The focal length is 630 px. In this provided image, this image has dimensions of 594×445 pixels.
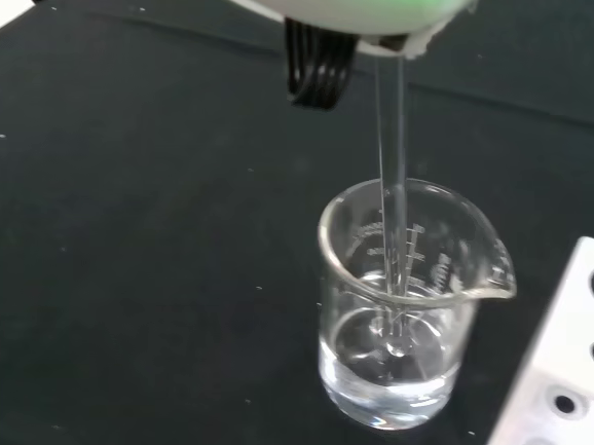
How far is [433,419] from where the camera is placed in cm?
29.3

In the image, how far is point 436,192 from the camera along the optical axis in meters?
0.27

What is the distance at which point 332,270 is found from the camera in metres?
0.23

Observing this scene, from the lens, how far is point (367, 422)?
29.0cm

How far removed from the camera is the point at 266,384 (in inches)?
12.01

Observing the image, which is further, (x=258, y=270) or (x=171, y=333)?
(x=258, y=270)

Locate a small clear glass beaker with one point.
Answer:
(399,306)

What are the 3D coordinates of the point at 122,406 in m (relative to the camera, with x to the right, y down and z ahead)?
(-0.082, 0.087, 0.297)

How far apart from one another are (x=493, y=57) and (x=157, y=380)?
37.1 centimetres

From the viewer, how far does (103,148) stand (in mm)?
433

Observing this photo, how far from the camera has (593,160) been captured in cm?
42.2

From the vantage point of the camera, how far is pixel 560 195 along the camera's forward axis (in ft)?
1.31

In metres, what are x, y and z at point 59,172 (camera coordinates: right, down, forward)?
(-0.157, -0.033, 0.416)

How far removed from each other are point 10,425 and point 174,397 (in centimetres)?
7.5

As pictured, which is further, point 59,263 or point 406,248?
point 59,263

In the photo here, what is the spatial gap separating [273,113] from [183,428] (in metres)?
0.25

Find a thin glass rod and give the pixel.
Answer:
(393,199)

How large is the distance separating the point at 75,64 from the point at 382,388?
37.7 cm

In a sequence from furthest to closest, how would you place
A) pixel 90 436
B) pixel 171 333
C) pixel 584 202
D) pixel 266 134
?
pixel 266 134 > pixel 584 202 > pixel 171 333 > pixel 90 436
